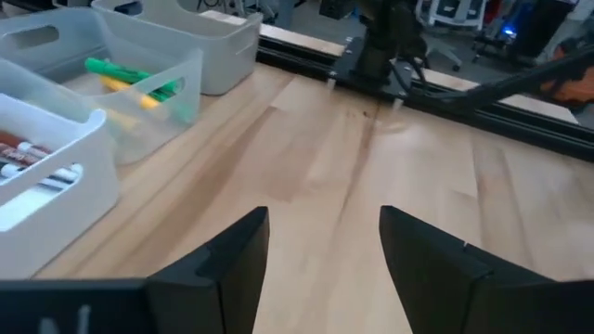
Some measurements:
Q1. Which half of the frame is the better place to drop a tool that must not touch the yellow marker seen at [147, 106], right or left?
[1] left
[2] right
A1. 2

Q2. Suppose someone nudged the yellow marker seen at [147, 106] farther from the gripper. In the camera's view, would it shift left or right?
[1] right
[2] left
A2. 2

